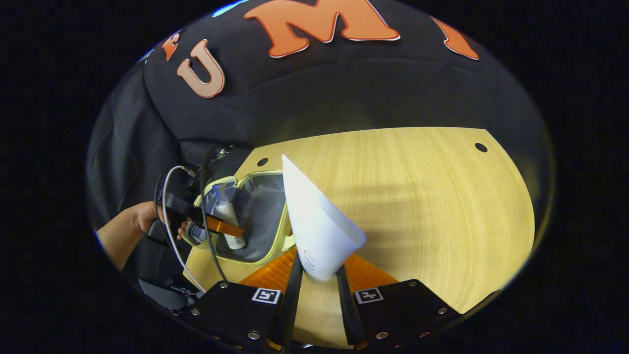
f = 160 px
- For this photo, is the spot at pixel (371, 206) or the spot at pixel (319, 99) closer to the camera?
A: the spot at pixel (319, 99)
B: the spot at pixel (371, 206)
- B
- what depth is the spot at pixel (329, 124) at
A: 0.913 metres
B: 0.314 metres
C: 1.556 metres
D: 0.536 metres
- D
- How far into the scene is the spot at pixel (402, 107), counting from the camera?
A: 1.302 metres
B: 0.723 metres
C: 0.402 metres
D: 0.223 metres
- C
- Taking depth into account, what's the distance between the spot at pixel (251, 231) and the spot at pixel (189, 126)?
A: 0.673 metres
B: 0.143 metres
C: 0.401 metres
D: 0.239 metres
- A
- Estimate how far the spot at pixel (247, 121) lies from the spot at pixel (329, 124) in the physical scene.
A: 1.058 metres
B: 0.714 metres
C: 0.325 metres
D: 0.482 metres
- C
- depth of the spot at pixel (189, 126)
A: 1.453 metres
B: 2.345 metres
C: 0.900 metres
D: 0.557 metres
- D
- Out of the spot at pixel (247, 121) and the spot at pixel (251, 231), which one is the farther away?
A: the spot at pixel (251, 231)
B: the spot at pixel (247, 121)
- B
